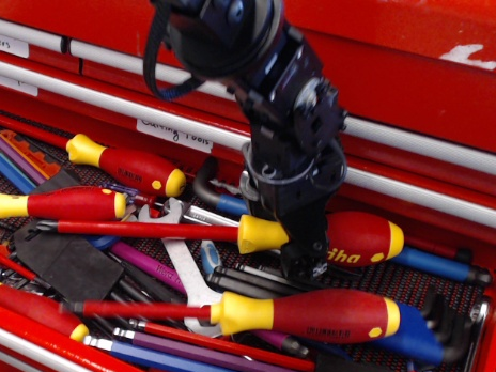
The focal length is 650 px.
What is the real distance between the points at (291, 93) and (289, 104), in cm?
0.6
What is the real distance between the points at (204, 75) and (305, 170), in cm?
13.1
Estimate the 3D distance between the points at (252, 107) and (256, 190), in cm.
13.1
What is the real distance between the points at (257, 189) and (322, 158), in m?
0.079
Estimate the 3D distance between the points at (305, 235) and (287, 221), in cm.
1.5
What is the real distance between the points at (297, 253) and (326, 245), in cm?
2.3
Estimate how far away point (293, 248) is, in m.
0.426
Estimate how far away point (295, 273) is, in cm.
44.3
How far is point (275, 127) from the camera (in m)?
0.358
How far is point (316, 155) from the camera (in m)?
0.369
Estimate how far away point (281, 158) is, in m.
0.369
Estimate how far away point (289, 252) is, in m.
0.427
